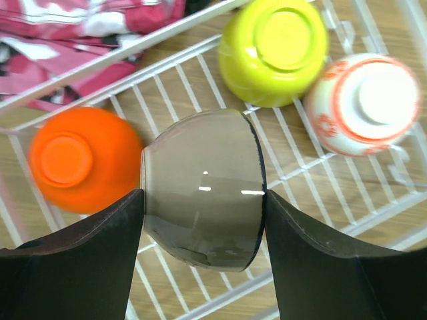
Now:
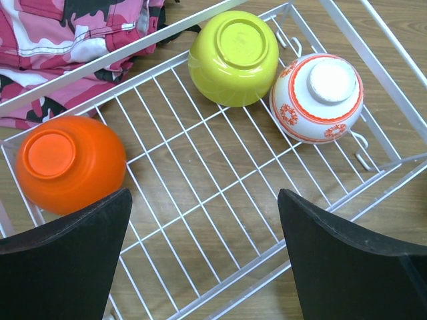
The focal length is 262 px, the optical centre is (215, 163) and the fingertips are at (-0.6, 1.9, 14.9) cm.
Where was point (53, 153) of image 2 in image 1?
[67, 160]
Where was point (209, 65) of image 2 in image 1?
[243, 59]
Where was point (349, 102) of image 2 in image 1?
[399, 124]
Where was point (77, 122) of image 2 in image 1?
[91, 118]
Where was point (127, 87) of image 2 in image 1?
[147, 73]
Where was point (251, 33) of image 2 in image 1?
[298, 26]
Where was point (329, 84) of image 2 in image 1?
[380, 102]
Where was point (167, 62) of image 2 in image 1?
[194, 48]
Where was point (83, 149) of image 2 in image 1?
[98, 154]
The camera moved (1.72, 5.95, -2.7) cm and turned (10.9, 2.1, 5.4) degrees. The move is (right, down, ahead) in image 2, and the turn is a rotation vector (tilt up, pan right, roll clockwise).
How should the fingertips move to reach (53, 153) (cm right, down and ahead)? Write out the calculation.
Match in image 1: (67, 160)
Lens distortion: small
Without the rotation = (67, 160) rotated by (-10.9, -2.1, -5.4) degrees = (53, 226)
Disparity in y = 226 - 153 = 73 px
Pixels from centre = 226 - 163 = 63 px
Depth = (focal length × move down - pixels from centre × move ahead) / disparity = (262 × 5.95 - 63 × (-2.7)) / 73 = (1558.9 - (-170.1)) / 73 = 1729 / 73 = 23.7 cm
Right of the camera ≈ -14.9 cm
Down from the camera ≈ -0.9 cm
Offset = (right, down, depth) - fingertips = (-14.9, -0.9, 23.7) - (-0.6, 1.9, 14.9) = (-14.3, -2.8, 8.8) cm
Is that point where the fingertips would close? no
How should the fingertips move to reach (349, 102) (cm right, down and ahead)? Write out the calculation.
Match in image 1: (399, 124)
Lens distortion: small
Without the rotation = (399, 124) rotated by (-10.9, -2.1, -5.4) degrees = (380, 158)
Disparity in y = 158 - 102 = 56 px
Pixels from centre = 158 - 163 = -5 px
Depth = (focal length × move down - pixels from centre × move ahead) / disparity = (262 × 5.95 - (-5) × (-2.7)) / 56 = (1558.9 - 13.5) / 56 = 1545.4 / 56 = 27.6 cm
Right of the camera ≈ 14.3 cm
Down from the camera ≈ -6.5 cm
Offset = (right, down, depth) - fingertips = (14.3, -6.5, 27.6) - (-0.6, 1.9, 14.9) = (14.9, -8.4, 12.7) cm
Is that point where the fingertips would close? no
